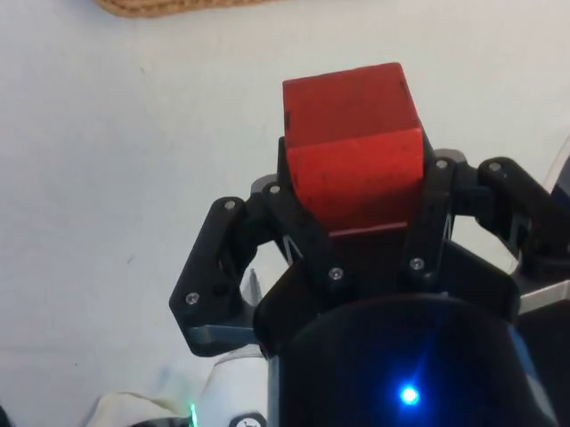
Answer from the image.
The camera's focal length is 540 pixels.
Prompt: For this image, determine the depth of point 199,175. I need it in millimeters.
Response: 600 millimeters, roughly.

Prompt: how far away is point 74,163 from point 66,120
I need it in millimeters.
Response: Estimated: 49 millimeters.

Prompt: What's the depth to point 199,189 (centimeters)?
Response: Depth: 61.3 centimeters.

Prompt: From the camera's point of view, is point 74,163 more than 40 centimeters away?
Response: Yes.

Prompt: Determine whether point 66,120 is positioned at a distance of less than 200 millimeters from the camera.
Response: No.

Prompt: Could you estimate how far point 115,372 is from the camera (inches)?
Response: 31.3 inches from the camera.

